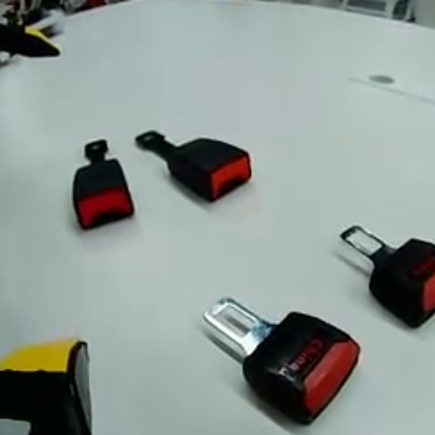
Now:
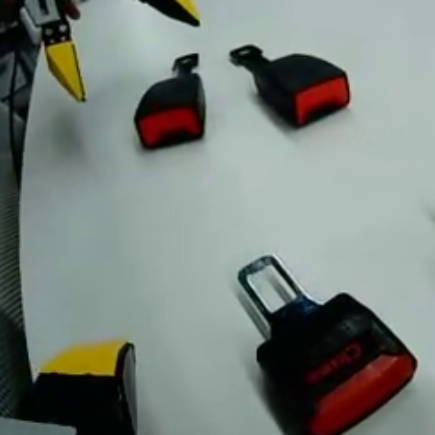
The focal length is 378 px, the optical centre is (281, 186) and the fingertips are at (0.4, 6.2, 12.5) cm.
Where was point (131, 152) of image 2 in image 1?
[71, 232]
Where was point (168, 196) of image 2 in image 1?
[115, 265]
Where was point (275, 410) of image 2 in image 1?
[263, 406]
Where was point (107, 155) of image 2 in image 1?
[47, 235]
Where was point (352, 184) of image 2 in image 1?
[268, 239]
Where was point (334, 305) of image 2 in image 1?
[288, 322]
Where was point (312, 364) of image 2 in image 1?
[288, 359]
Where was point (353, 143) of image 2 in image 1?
[260, 208]
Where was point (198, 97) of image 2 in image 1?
[124, 179]
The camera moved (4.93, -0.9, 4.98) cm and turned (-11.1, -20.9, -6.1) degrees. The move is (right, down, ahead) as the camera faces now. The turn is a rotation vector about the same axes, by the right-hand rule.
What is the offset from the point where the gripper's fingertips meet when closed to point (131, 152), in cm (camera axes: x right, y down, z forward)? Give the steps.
Same point in image 1: (71, 232)
Lens distortion: too large to triangulate
Estimated depth: about 28.3 cm
Right of the camera: about -11.9 cm
Down from the camera: about -2.7 cm
Offset = (right, down, depth) - fingertips = (-11.9, -2.7, 28.3) - (0.4, 6.2, 12.5) = (-12.3, -8.9, 15.8) cm
Between the fingers? no
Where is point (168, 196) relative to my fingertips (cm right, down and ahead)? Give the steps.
Same point in image 1: (115, 265)
Lens distortion: too large to triangulate
Estimated depth: about 23.9 cm
Right of the camera: about -7.4 cm
Down from the camera: about 0.7 cm
Offset = (right, down, depth) - fingertips = (-7.4, 0.7, 23.9) - (0.4, 6.2, 12.5) = (-7.8, -5.5, 11.4) cm
Between the fingers? no
